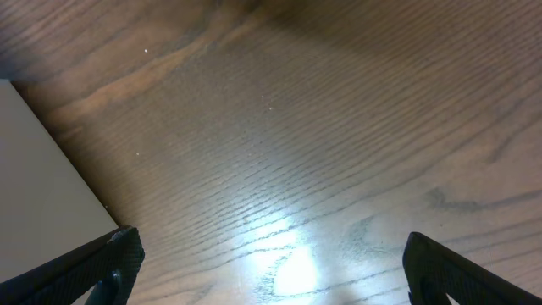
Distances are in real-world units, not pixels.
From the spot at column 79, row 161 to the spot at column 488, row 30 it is 14 inches.
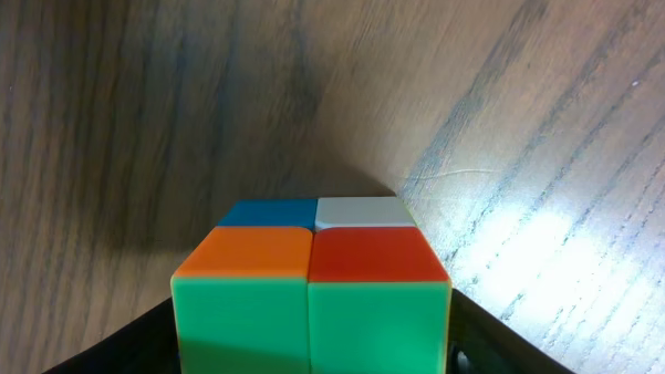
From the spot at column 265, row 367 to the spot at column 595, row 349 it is 5 inches.
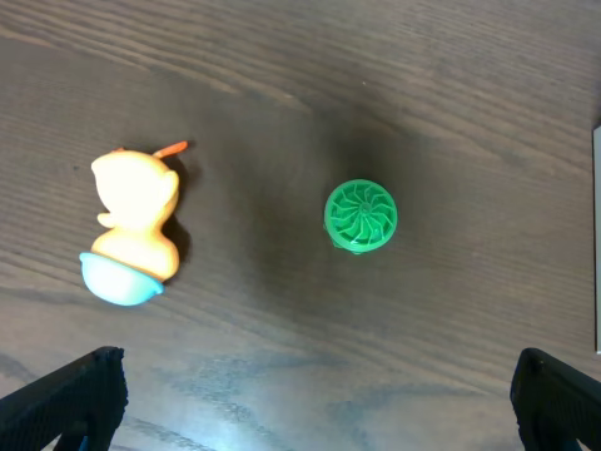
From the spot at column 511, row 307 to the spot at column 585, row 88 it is 8 inches.
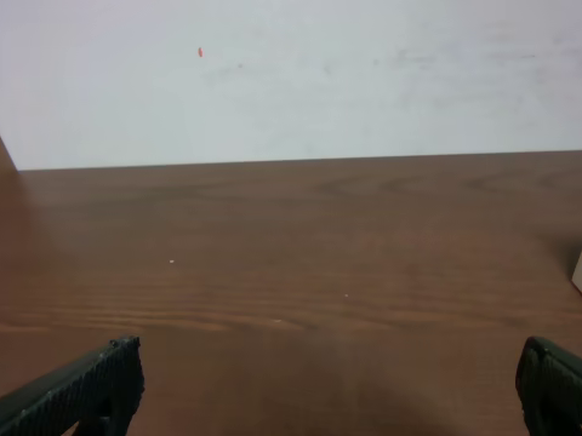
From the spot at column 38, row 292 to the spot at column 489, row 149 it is 23 inches.
